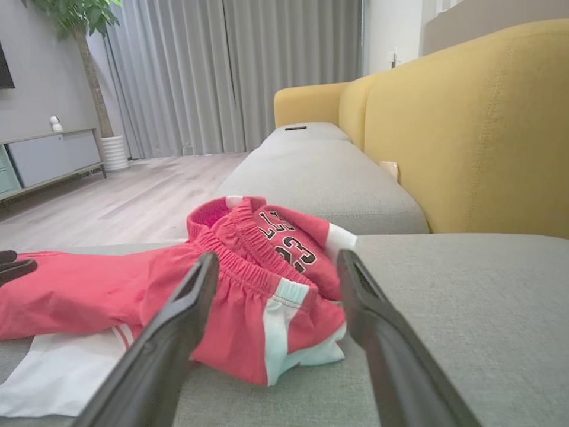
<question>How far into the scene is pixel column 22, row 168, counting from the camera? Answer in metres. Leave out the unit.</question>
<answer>2.041</answer>
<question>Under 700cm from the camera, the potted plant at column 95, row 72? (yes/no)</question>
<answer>Yes.</answer>
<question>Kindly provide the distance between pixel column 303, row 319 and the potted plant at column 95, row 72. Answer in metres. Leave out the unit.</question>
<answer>3.884</answer>
